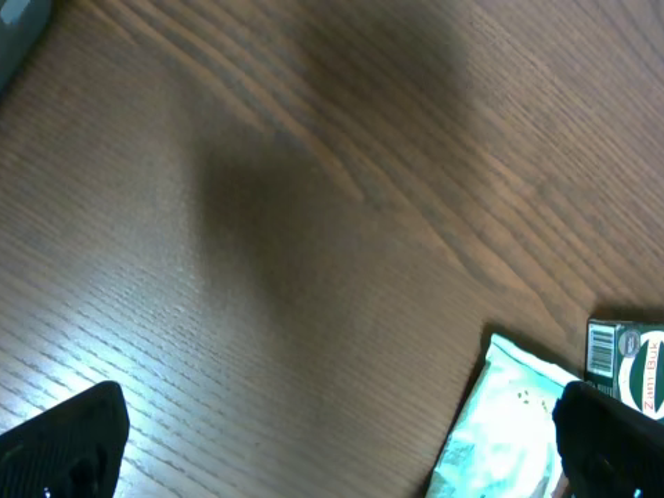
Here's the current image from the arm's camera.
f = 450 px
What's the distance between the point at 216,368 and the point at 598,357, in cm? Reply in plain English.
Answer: approx 23.1 cm
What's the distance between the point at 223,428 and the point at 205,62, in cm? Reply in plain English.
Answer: approx 18.4 cm
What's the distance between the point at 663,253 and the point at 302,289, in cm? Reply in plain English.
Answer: approx 25.4 cm
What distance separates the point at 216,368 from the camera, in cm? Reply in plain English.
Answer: Looks like 22.6 cm.
